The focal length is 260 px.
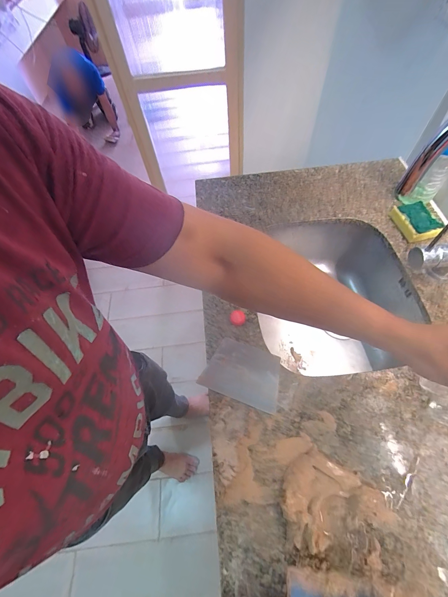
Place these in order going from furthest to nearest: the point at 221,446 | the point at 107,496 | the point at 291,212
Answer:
the point at 291,212
the point at 221,446
the point at 107,496

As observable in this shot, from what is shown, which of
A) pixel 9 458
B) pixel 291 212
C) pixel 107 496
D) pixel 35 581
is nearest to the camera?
pixel 9 458

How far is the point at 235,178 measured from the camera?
0.729m

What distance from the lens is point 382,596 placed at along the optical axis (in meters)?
0.274

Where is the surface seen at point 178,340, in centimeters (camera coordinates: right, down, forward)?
(-25.8, 24.3, 147.8)

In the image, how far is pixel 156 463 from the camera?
109.4 centimetres

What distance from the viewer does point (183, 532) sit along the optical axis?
108.1 centimetres

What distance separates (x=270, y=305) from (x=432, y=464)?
356 millimetres

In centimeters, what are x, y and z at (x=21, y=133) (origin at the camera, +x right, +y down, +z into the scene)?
(-12.9, -10.6, 16.5)

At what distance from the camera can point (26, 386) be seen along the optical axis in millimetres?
192

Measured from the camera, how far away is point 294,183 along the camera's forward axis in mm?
707

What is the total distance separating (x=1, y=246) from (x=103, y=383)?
19.5 centimetres

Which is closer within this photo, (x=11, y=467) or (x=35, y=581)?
(x=11, y=467)

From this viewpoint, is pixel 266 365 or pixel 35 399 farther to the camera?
pixel 266 365

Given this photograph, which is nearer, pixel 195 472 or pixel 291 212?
pixel 291 212

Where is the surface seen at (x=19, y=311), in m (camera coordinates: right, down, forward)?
(-0.140, 0.009, 0.179)

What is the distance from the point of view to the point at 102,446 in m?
0.284

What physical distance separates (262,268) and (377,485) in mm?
367

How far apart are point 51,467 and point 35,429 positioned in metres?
0.036

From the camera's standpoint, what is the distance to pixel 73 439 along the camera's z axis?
0.826ft

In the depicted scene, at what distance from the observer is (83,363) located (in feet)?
0.814

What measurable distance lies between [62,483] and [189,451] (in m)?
1.121

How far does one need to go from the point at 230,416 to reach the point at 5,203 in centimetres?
40.6
